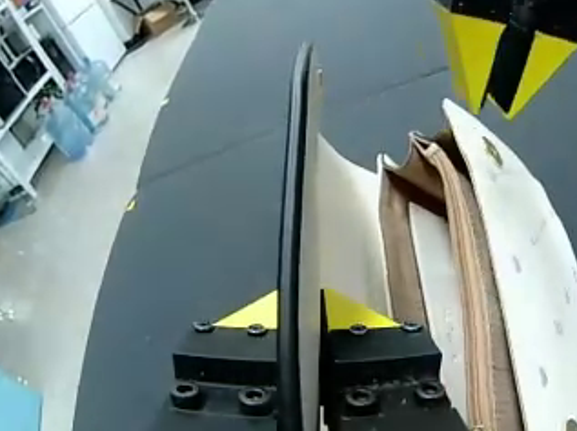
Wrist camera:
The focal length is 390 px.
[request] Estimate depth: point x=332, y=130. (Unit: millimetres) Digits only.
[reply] 432
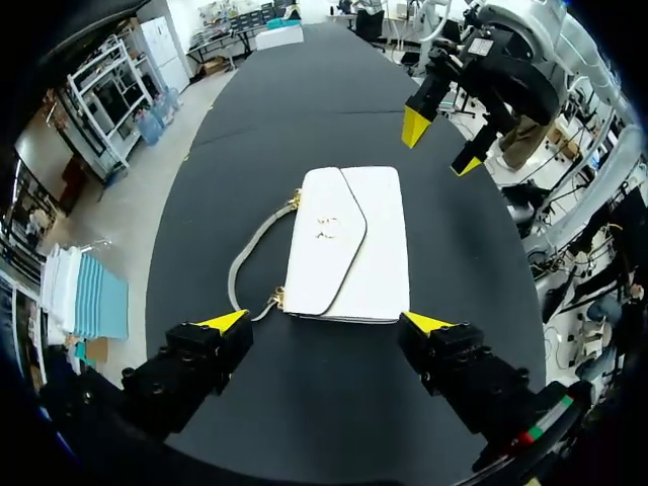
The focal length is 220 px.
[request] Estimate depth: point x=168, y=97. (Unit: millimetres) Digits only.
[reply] 2144
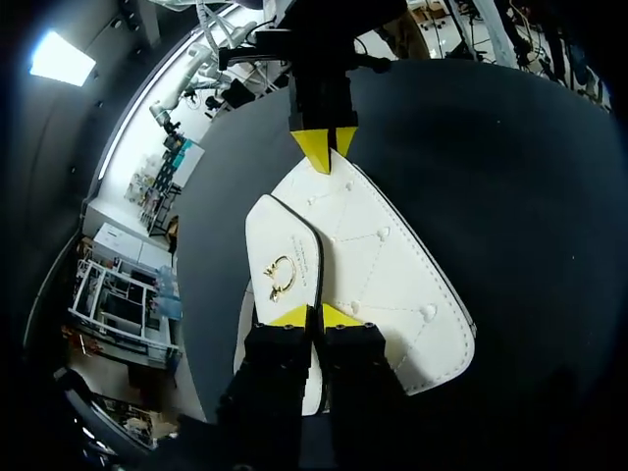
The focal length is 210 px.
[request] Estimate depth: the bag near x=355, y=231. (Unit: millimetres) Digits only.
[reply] 128
